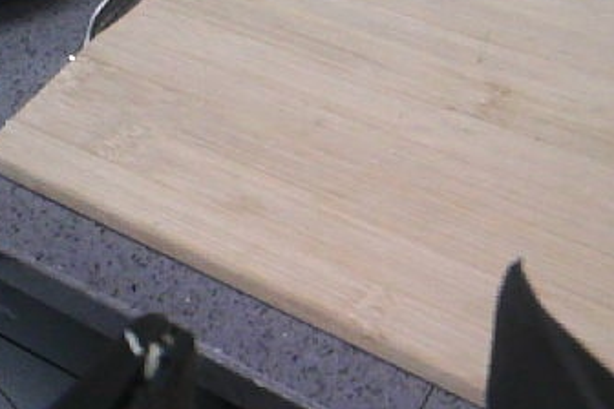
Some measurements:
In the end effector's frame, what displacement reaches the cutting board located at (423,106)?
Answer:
right by 4.0 centimeters / down by 5.6 centimeters / forward by 26.6 centimeters
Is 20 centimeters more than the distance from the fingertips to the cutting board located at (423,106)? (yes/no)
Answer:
no
